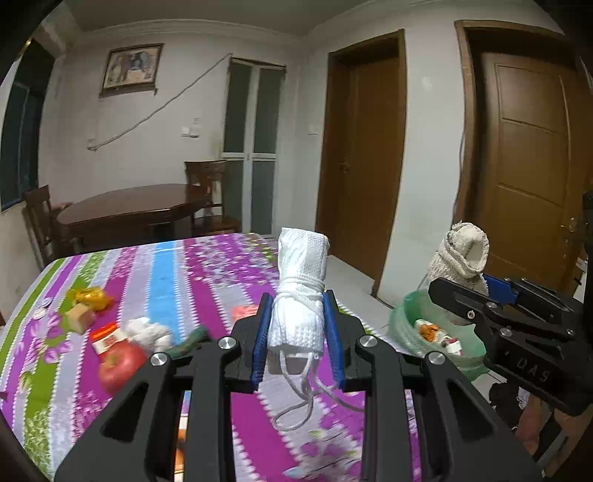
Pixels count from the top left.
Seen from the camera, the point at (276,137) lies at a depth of 94.3 inches.
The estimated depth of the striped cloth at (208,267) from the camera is 19.2 inches.
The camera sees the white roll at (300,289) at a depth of 4.1 inches.
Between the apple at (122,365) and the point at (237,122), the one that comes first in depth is the apple at (122,365).
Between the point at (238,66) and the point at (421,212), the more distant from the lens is the point at (238,66).
